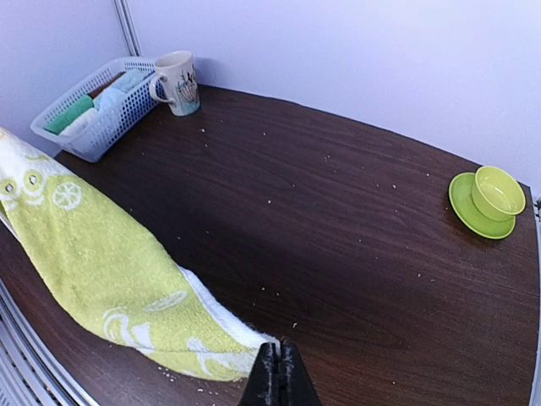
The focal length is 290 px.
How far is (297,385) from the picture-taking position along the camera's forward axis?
0.064 m

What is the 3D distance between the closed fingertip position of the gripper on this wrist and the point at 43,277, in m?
0.257

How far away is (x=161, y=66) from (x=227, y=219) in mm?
409

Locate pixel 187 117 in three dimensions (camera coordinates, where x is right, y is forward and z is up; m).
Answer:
(-0.208, 0.642, 0.199)

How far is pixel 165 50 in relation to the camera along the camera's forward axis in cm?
70.9

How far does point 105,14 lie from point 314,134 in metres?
0.700

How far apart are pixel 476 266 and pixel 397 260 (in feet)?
0.472

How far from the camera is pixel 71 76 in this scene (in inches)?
23.74

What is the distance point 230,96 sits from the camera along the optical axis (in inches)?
27.05

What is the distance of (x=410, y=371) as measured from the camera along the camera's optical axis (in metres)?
0.294

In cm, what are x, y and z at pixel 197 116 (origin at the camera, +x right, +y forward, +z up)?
(-18.3, 64.3, 20.0)

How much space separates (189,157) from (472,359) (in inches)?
23.57

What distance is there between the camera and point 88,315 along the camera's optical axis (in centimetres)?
18.6

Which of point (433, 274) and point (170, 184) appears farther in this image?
point (170, 184)

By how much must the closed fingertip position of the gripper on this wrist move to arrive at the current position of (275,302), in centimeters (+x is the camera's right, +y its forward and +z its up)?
(-0.1, 27.6, -8.1)

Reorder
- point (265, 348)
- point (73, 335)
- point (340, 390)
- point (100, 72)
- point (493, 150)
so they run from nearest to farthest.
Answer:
point (265, 348) < point (340, 390) < point (73, 335) < point (493, 150) < point (100, 72)

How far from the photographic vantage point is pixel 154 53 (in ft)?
2.429

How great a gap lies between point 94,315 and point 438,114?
24.63 inches

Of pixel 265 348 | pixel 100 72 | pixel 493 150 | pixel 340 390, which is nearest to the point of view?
pixel 265 348

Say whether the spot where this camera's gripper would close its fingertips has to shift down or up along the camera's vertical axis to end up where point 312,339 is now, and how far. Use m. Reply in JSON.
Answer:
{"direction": "down", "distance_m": 0.122}

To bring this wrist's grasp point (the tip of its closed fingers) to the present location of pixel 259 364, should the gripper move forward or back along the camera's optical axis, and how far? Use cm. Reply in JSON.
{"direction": "back", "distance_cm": 1.7}

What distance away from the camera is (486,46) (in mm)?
349

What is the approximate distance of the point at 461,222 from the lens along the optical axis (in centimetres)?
42.9

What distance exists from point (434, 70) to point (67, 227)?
61.0 centimetres

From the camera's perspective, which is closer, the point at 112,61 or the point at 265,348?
the point at 265,348

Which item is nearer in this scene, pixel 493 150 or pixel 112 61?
pixel 493 150

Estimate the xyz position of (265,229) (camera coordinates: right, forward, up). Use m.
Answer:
(-0.014, 0.441, -0.044)
